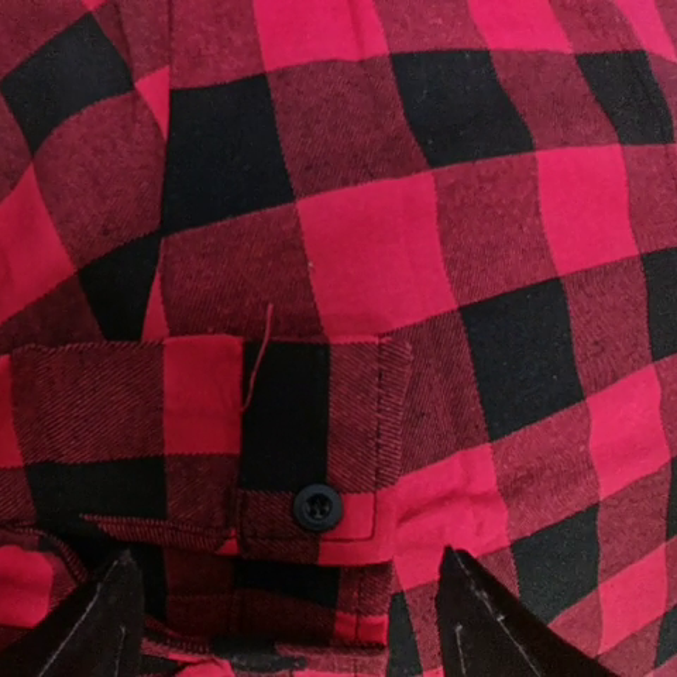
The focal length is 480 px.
Give the horizontal offset in the image from the fingertips to the black button at pixel 316,504.
Answer:
Right: 0.007 metres.
How far must the end effector travel sideways and vertically to aim directly at the shirt at pixel 285,299?
Answer:
Left: 0.001 metres, up: 0.041 metres.
Tool tip moves 0.07 metres along its heading. Still short of the shirt at pixel 285,299 afterwards?
Answer:
No.
How much distance separates the camera from the black button at pixel 316,504?
Answer:
0.116 metres.
